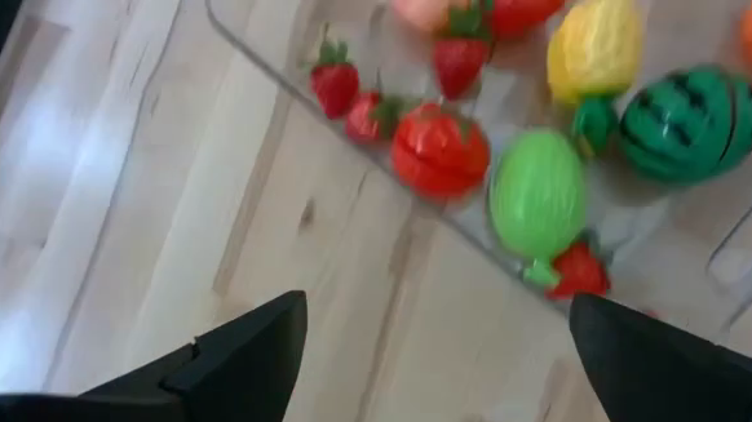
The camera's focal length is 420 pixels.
**Question:** Compute the up-down displacement of the green fruit at (x=538, y=187) from the gripper's pointing axis in the gripper's frame.
**Answer:** Roughly 0.5 cm up.

**Question:** What distance lies between the red strawberry at (x=584, y=278) and the tips of the gripper?
**Answer:** 14.0 cm, roughly.

**Question:** can u tell if the green fruit at (x=538, y=187) is left or right of gripper
**Answer:** Right!

**Question:** Let me know the depth of the green fruit at (x=538, y=187).
**Answer:** That's 21.8 cm.

